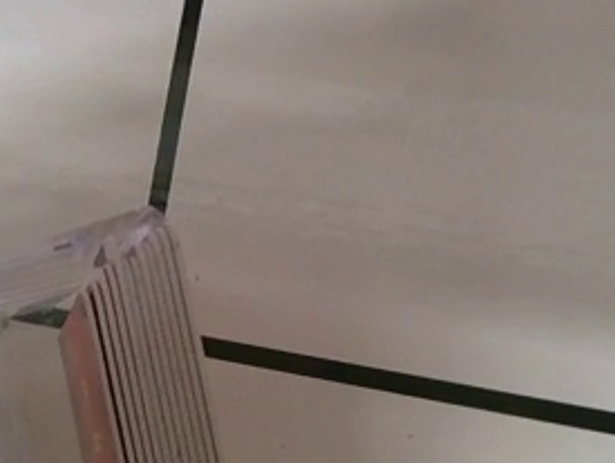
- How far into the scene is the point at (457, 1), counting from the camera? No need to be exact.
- 17 centimeters
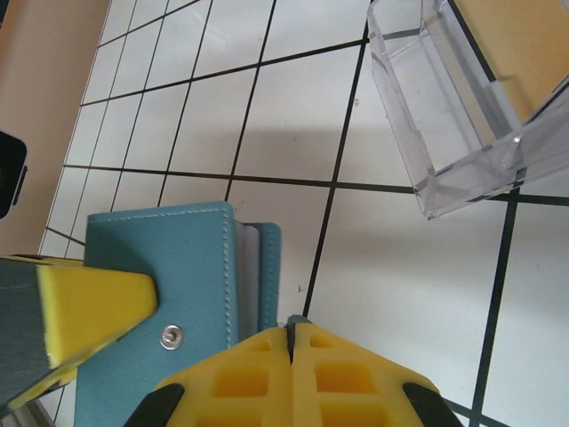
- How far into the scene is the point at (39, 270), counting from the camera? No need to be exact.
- 12 centimeters
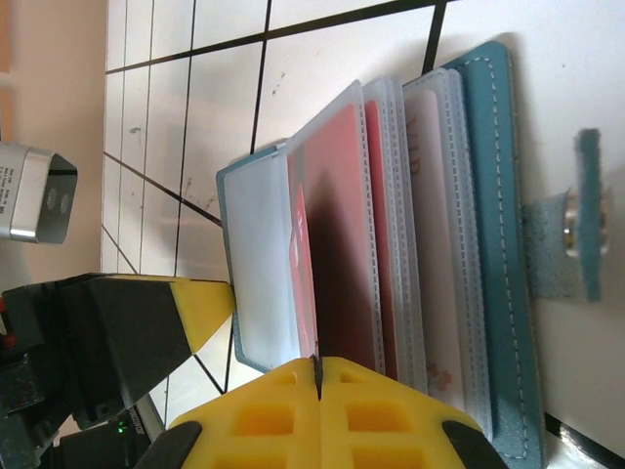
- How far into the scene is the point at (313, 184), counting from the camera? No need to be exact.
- 12 centimeters
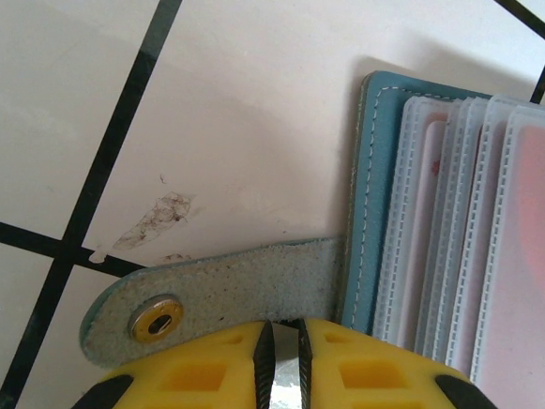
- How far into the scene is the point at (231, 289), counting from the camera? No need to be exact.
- 9 centimeters
